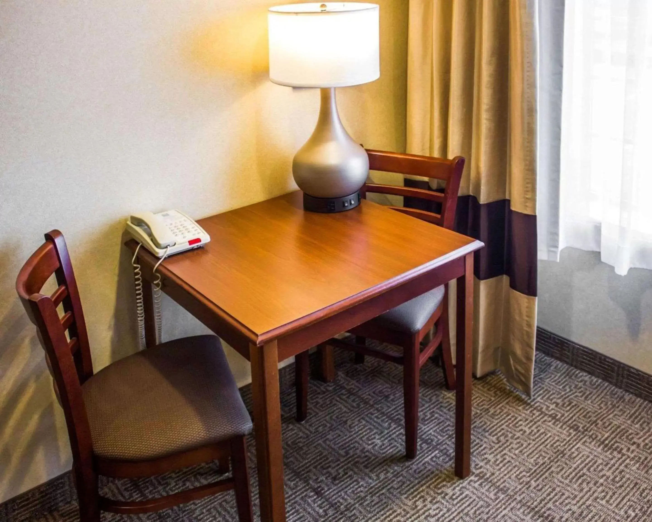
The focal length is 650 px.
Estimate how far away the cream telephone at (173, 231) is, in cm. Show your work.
Edge pixels: (131, 235), (203, 229)
Actual span across the view ≈ 19.8 cm
Apparent span = √((203 − 131)² + (235 − 229)²) = 72 px
Distance = focal length × actual span ÷ apparent span = 650 × 19.8 ÷ 72 = 178.8 cm
